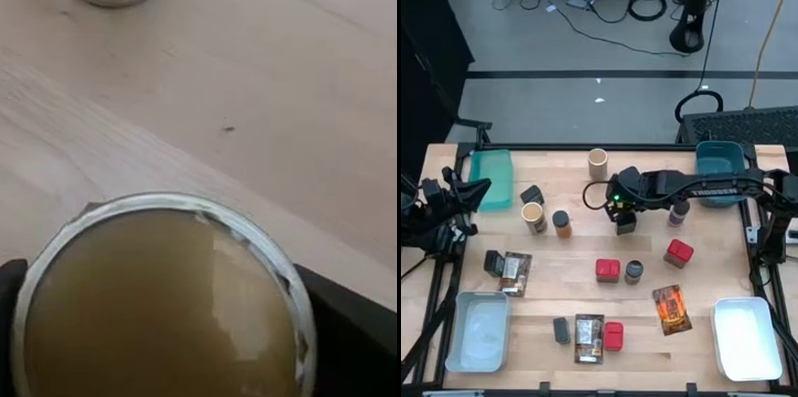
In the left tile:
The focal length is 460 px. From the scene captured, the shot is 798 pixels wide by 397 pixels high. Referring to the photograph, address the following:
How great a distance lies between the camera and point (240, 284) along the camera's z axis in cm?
8.5

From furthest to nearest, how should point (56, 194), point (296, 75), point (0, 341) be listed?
point (296, 75) > point (56, 194) > point (0, 341)

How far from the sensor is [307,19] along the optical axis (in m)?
0.229

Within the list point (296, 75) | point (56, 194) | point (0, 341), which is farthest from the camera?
point (296, 75)

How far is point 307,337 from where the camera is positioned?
0.086 m

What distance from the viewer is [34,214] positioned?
0.633ft

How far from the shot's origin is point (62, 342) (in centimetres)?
7.9

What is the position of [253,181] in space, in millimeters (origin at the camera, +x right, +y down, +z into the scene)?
(23, -8, 212)

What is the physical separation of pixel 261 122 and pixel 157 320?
5.95 inches

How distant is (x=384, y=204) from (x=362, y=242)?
0.020m

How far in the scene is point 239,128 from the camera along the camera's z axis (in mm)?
215

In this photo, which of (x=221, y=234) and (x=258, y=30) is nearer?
(x=221, y=234)

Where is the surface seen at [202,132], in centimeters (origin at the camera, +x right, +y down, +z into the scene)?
(0.1, -3.0, 21.2)

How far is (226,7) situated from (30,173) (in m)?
0.123

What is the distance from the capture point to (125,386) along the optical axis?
0.079m

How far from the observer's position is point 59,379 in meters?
0.078

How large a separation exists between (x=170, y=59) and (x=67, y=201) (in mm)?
82

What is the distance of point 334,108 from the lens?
0.224 m

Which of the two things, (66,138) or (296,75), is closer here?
(66,138)

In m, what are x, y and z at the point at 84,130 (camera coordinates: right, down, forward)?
(-0.052, -0.031, 0.203)

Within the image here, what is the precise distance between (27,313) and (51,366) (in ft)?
0.034

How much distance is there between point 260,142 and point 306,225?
0.139 ft

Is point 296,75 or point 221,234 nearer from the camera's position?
point 221,234
